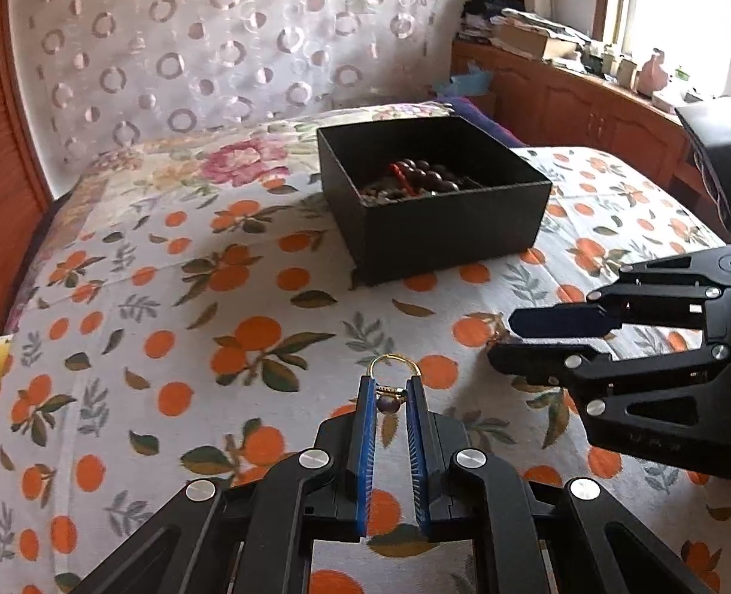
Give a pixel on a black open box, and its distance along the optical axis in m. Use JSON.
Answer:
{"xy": [440, 223], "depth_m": 0.199}

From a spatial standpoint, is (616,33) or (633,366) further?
(616,33)

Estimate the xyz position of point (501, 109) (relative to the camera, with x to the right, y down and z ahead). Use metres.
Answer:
(0.693, -0.982, 1.647)

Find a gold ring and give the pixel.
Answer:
(392, 367)

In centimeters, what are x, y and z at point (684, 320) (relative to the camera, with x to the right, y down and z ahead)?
(14.7, 1.1, 12.3)

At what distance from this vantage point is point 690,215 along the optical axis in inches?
11.66

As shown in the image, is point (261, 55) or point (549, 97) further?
point (261, 55)

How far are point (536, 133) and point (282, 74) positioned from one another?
52.14 inches

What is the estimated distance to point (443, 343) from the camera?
18.9cm

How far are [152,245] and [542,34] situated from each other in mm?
1754

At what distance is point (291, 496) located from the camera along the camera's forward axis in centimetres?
6.3

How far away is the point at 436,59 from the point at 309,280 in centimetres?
215.0

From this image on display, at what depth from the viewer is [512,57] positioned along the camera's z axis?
56.39 inches

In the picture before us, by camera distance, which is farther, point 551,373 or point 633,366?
point 551,373

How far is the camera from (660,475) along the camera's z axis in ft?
0.40

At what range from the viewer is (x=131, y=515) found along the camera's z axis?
12.1 centimetres

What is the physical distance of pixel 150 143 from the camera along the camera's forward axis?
1067 mm

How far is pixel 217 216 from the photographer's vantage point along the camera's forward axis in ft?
0.92

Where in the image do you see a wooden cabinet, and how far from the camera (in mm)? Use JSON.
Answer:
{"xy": [572, 109], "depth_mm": 1238}

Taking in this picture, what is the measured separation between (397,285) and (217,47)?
1.89 meters
